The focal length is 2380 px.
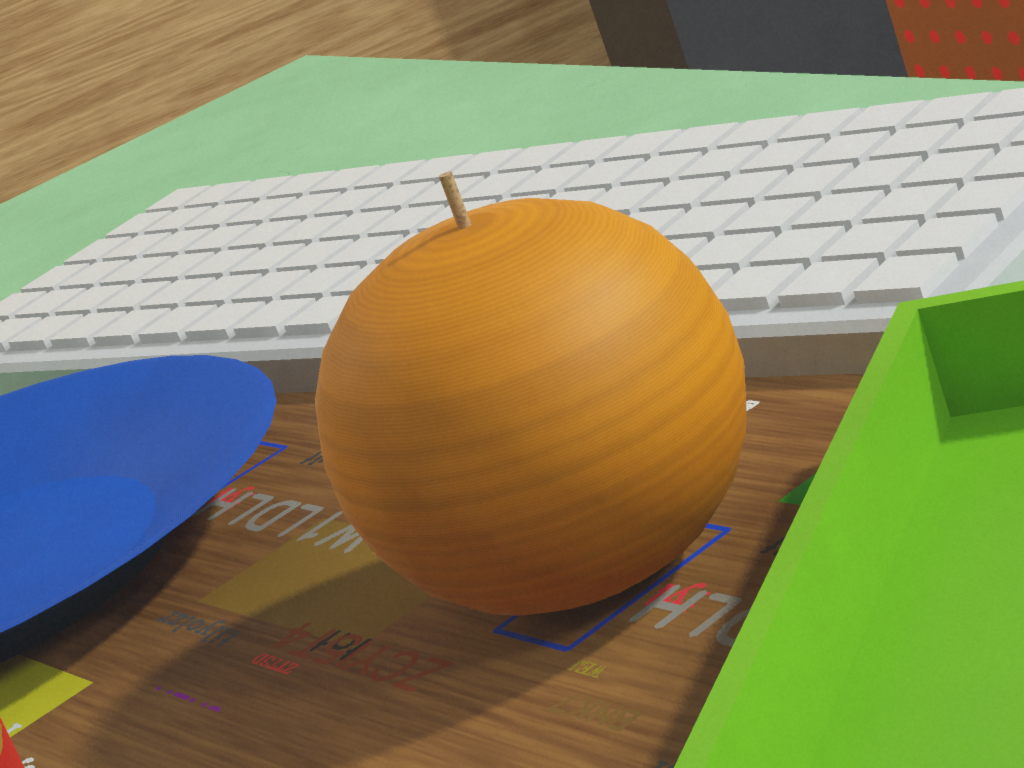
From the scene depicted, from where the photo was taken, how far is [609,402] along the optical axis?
1.309 ft

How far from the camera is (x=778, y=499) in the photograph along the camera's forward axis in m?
0.45

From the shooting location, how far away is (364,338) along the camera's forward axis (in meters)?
0.41

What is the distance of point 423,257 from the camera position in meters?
0.42

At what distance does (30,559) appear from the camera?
1.790 ft

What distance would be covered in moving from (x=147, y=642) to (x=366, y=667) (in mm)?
66

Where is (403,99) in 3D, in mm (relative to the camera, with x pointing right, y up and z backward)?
(-39, 103, -863)

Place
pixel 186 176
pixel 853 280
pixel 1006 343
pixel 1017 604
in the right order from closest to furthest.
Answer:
pixel 1017 604
pixel 1006 343
pixel 853 280
pixel 186 176

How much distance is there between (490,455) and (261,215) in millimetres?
329

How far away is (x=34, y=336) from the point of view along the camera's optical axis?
2.222 feet

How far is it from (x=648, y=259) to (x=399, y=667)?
90mm

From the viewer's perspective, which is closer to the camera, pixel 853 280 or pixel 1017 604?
pixel 1017 604

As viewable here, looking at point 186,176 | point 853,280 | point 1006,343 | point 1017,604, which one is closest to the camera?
point 1017,604

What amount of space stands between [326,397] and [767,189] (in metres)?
0.19

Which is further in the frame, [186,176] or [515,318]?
[186,176]

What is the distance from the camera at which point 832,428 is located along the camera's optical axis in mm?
471

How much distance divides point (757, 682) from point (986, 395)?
12.2cm

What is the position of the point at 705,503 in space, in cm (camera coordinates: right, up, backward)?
(3.4, -2.1, -41.9)

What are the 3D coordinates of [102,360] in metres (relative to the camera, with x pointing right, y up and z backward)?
(-0.111, 0.006, -0.645)

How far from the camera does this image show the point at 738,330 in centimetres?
50.7

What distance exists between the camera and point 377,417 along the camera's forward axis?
407 millimetres

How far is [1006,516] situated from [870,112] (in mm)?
214

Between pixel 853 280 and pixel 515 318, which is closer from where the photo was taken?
pixel 515 318
